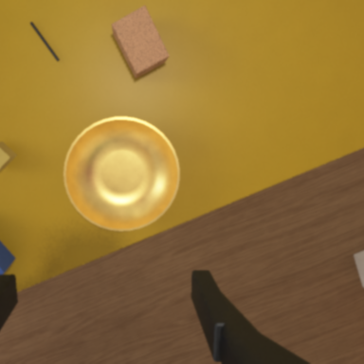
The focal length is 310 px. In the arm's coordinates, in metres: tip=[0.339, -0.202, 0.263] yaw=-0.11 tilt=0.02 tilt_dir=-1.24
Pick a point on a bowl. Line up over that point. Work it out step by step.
Bowl: pixel (121, 173)
Going straight down, the gripper lands at: (120, 163)
Error right in the picture ≈ 0.002 m
Error up in the picture ≈ -0.015 m
Picture right, in the arm's axes = (cos(yaw), sin(yaw)) = (cos(-0.11), sin(-0.11)) = (0.994, -0.110)
Picture up, in the arm's axes = (-sin(yaw), cos(yaw)) = (0.110, 0.994)
Move = error right × picture right + error up × picture up = 0.002 × (0.994, -0.110) + (-0.015) × (0.110, 0.994) = (0.000, -0.015) m
Target = tip + move = (0.339, -0.202) + (0.000, -0.015) = (0.339, -0.217) m
Length of the move = √(0.000² + (-0.015)²) = 0.015 m
Lined up before moving (within 0.02 m)? 0.015 < 0.02, so yes
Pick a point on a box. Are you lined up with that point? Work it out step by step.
Box: pixel (139, 42)
Going straight down, the gripper lands at: (120, 163)
Error right in the picture ≈ 0.027 m
Error up in the picture ≈ 0.153 m
Picture right, in the arm's axes = (cos(yaw), sin(yaw)) = (cos(-0.11), sin(-0.11)) = (0.994, -0.110)
Picture up, in the arm's axes = (-sin(yaw), cos(yaw)) = (0.110, 0.994)
Move = error right × picture right + error up × picture up = 0.027 × (0.994, -0.110) + 0.153 × (0.110, 0.994) = (0.044, 0.149) m
Target = tip + move = (0.339, -0.202) + (0.044, 0.149) = (0.383, -0.053) m
Length of the move = √(0.044² + 0.149²) = 0.155 m
Lined up (within 0.02 m)? 0.155 ≥ 0.02, so no
